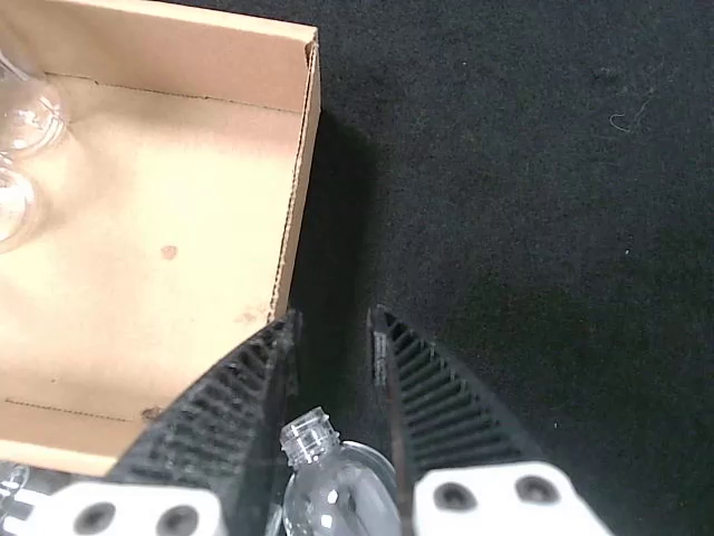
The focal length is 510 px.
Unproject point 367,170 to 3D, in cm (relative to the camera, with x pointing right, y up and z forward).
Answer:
(0.7, 3.8, 21.1)

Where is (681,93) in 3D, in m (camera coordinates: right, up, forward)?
(0.142, 0.073, 0.219)

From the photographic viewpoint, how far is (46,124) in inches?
8.31

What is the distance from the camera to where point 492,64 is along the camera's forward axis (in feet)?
0.723

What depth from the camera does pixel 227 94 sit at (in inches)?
8.23

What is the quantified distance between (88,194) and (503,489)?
0.631 ft

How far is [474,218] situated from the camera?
0.207 metres

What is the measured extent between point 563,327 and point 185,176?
0.535 feet

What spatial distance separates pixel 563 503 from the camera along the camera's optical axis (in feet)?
0.258

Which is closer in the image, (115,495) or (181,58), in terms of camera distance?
(115,495)

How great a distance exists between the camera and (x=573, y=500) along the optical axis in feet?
0.257

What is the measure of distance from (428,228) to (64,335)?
5.85 inches

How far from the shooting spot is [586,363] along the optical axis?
0.197 meters

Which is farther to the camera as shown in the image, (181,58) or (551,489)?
(181,58)

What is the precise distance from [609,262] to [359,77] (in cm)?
12.9

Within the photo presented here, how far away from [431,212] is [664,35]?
0.133 meters

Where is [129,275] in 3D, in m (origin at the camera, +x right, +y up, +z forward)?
(-0.087, -0.005, 0.200)

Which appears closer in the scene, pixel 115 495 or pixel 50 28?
pixel 115 495

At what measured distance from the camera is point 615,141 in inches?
8.44

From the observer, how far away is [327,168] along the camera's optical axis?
8.32 inches

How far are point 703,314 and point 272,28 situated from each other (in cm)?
19.6
